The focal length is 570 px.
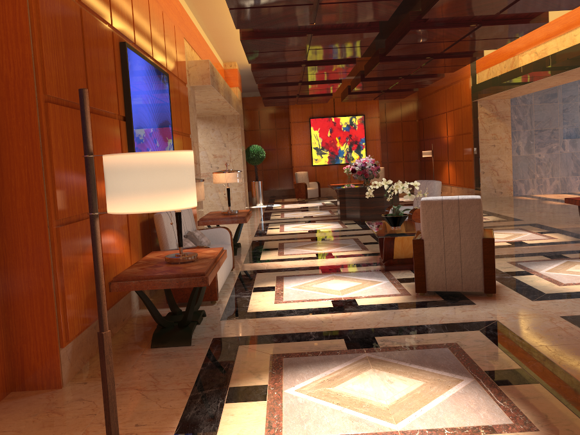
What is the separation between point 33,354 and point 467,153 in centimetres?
1509

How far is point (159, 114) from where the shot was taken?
664 cm

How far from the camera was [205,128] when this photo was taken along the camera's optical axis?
15743mm

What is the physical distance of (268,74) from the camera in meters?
12.3

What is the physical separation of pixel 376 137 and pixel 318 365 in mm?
17331

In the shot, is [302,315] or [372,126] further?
[372,126]

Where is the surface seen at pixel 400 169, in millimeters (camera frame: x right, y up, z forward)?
(4436, 1936, 22789)

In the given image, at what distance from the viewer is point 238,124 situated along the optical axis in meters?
15.7

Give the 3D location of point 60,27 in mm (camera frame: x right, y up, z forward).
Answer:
(-1575, 1306, 3885)

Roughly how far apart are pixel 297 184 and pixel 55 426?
16.8 m

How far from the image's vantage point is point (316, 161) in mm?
20488

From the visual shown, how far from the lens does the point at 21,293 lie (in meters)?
3.65

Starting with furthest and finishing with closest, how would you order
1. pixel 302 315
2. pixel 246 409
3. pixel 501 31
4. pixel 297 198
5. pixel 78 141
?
pixel 297 198
pixel 501 31
pixel 302 315
pixel 78 141
pixel 246 409

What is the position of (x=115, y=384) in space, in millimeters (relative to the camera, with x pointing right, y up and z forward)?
(-1131, -1084, 3732)

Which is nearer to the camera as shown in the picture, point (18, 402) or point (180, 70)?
point (18, 402)

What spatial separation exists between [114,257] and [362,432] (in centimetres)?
277

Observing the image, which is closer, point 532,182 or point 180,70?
point 180,70

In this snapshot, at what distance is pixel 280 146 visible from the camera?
22.7 meters

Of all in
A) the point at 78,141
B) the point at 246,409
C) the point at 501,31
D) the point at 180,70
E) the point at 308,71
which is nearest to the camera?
the point at 246,409

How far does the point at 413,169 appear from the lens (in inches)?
898

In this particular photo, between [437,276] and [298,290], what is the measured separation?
1.49 metres

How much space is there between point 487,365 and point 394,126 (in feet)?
64.7

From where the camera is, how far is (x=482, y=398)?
3183mm
